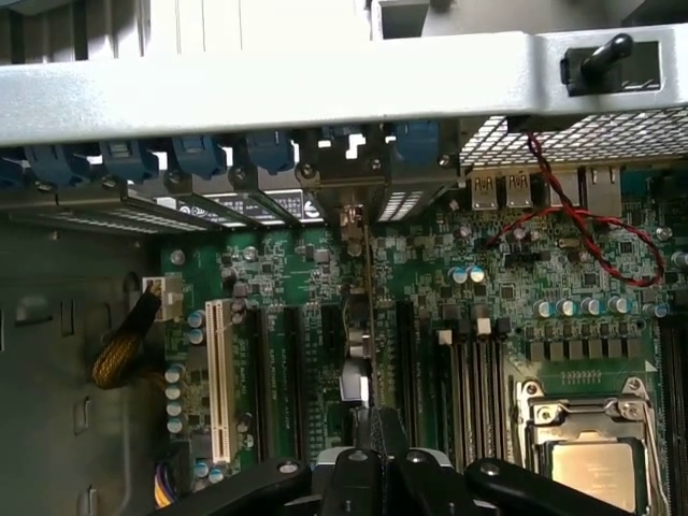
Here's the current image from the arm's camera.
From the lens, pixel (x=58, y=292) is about 16.8 cm away.
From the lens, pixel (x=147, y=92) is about 8.6 cm away.
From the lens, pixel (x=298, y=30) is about 25.6 cm away.
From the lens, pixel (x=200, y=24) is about 25.8 cm away.
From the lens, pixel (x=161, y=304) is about 21.3 cm away.
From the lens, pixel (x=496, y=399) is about 23.0 cm away.
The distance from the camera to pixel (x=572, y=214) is 12.4 cm.
